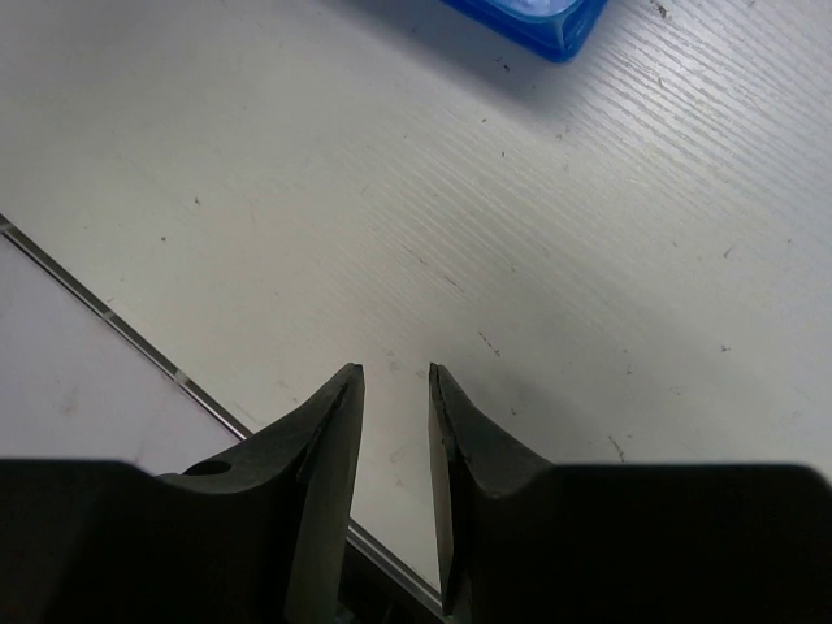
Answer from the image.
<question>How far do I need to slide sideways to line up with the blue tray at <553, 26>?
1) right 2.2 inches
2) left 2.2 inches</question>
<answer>1</answer>
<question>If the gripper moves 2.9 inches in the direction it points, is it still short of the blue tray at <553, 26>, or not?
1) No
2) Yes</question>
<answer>2</answer>
